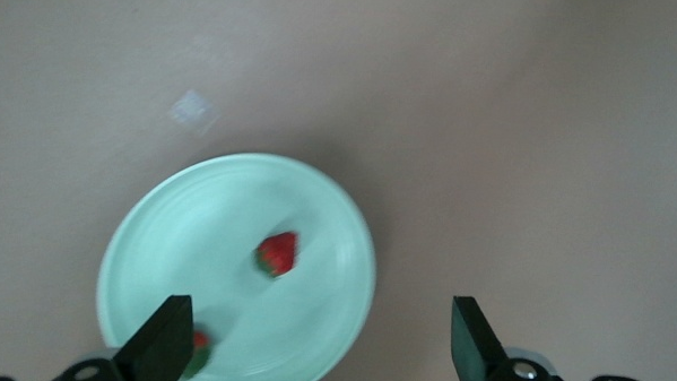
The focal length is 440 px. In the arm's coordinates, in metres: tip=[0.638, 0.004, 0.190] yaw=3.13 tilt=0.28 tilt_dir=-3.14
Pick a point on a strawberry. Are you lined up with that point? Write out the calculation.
Strawberry: at (276, 250)
Spot straight below the gripper: (272, 199)
Error right in the image ≈ 0.000 m
Error up in the image ≈ -0.035 m
Image right, in the arm's axes = (cos(yaw), sin(yaw)) = (cos(3.13), sin(3.13)) = (-1.000, 0.012)
Image up, in the arm's axes = (-sin(yaw), cos(yaw)) = (-0.012, -1.000)
Move = error right × image right + error up × image up = 0.000 × (-1.000, 0.012) + (-0.035) × (-0.012, -1.000) = (0.000, 0.035) m
Goal = tip + move = (0.638, 0.004) + (0.000, 0.035) = (0.638, 0.039) m
Distance to move = √(0.000² + 0.035²) = 0.035 m
Lined up (within 0.02 m)? 0.035 ≥ 0.02, so no
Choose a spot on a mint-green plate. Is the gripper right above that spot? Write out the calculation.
Mint-green plate: at (284, 329)
Spot straight below the gripper: (272, 199)
Error right in the image ≈ 0.005 m
Error up in the image ≈ -0.106 m
Image right, in the arm's axes = (cos(yaw), sin(yaw)) = (cos(3.13), sin(3.13)) = (-1.000, 0.012)
Image up, in the arm's axes = (-sin(yaw), cos(yaw)) = (-0.012, -1.000)
Move = error right × image right + error up × image up = 0.005 × (-1.000, 0.012) + (-0.106) × (-0.012, -1.000) = (-0.004, 0.106) m
Goal = tip + move = (0.638, 0.004) + (-0.004, 0.106) = (0.634, 0.110) m
Distance to move = √((-0.004)² + 0.106²) = 0.106 m
Lined up (within 0.02 m)? 0.106 ≥ 0.02, so no
